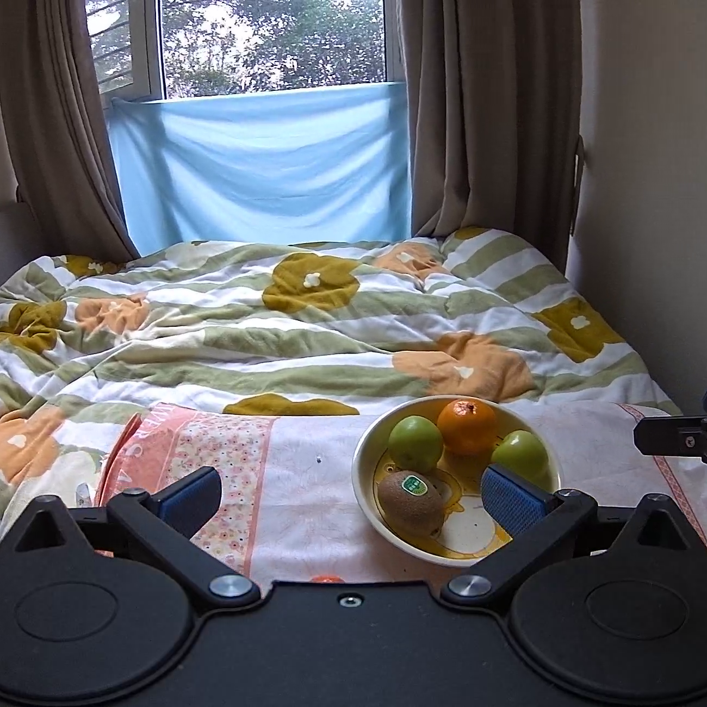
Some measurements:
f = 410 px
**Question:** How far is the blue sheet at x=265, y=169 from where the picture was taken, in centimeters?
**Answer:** That's 137.3 cm.

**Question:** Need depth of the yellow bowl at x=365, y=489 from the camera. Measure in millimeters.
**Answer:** 351 mm from the camera.

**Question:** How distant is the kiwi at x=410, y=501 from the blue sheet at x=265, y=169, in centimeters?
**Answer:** approx 142.9 cm

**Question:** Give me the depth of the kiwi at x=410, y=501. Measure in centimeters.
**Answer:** Depth: 31.9 cm.

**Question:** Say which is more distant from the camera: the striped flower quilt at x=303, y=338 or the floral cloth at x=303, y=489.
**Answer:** The striped flower quilt is further away.

